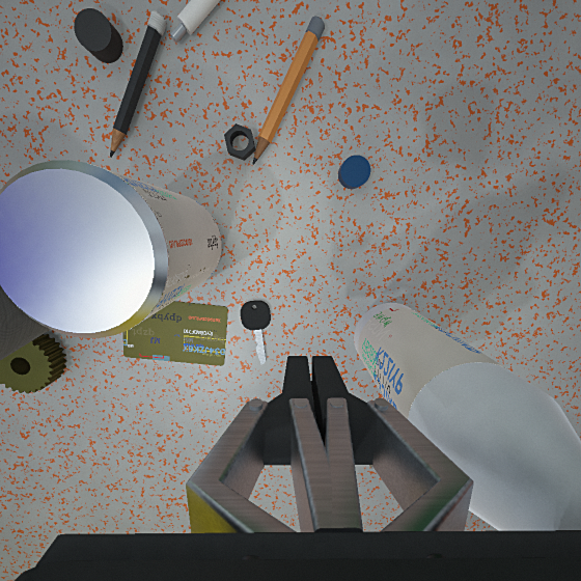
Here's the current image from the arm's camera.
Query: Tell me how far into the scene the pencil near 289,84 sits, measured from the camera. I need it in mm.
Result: It's roughly 189 millimetres from the lens.
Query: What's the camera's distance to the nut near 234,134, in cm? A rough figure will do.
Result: 20 centimetres.
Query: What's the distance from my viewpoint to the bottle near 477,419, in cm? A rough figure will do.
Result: 10 centimetres.
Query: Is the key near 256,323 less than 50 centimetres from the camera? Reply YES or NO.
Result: YES
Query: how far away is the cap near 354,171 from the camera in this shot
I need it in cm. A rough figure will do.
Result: Depth: 20 centimetres.
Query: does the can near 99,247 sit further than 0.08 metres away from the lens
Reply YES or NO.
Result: YES
